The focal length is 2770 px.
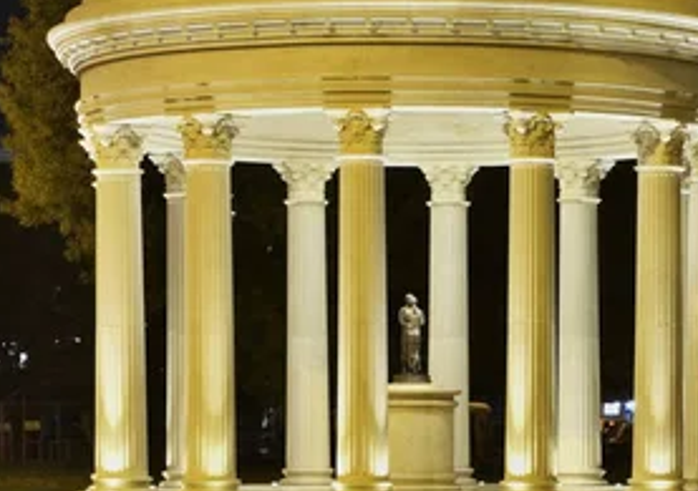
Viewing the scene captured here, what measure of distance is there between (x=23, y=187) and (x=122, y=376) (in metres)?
14.6

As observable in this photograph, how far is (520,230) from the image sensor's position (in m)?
38.6

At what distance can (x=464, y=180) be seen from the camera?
45.5 m

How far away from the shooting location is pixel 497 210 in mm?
57292

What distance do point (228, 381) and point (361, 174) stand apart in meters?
3.52

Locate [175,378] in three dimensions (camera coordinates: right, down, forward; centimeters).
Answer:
(-274, 210, 4380)

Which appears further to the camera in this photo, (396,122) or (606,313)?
(606,313)

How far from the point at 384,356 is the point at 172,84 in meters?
4.89

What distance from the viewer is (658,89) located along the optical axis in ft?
129

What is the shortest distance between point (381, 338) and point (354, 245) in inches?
53.1

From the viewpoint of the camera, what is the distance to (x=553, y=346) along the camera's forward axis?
38996mm

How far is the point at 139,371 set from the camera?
41000 millimetres

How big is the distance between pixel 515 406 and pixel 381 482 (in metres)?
2.14

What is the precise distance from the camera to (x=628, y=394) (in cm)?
7755

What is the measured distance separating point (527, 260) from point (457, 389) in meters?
5.93

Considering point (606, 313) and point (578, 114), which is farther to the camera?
point (606, 313)

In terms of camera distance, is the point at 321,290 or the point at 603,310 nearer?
the point at 321,290

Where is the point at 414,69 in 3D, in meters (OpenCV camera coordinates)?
(0.90, -2.42, 38.00)

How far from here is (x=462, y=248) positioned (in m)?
45.0

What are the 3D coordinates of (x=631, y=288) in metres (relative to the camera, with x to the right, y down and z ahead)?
(5.88, 0.89, 57.51)

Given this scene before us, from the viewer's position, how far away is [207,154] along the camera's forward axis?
3898cm
